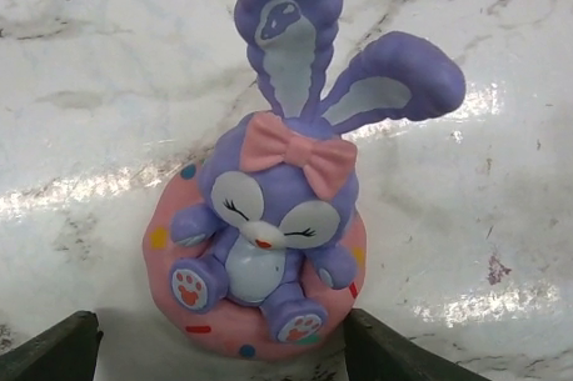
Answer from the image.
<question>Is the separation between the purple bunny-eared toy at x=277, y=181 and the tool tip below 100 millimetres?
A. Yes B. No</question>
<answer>A. Yes</answer>
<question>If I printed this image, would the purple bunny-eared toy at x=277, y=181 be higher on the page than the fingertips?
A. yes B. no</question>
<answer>A. yes</answer>
